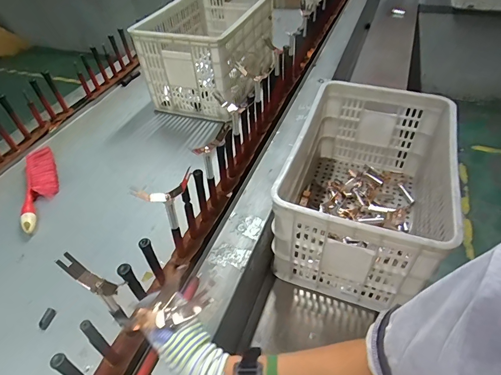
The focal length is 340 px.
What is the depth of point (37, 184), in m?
0.86
